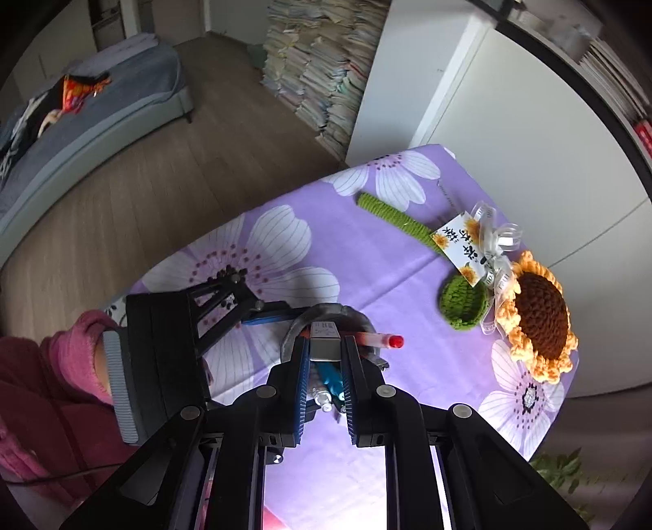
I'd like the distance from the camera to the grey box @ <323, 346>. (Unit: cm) 12.1 centimeters
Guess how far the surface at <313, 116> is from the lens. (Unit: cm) 105.3 centimeters
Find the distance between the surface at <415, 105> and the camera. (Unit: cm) 53.3 centimeters
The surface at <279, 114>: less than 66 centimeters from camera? No
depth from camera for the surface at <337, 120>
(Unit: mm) 927 millimeters
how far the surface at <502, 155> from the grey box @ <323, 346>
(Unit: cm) 66.4 centimeters
